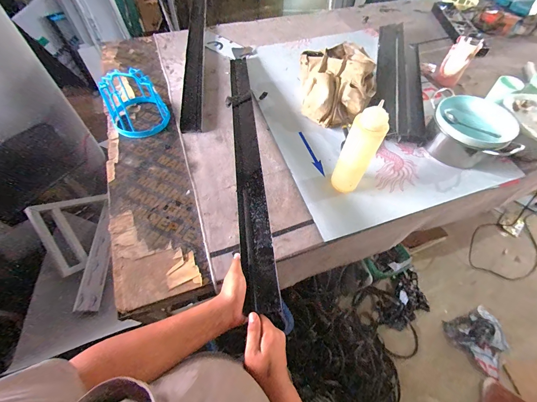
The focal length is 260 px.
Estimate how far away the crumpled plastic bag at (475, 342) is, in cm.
130.1
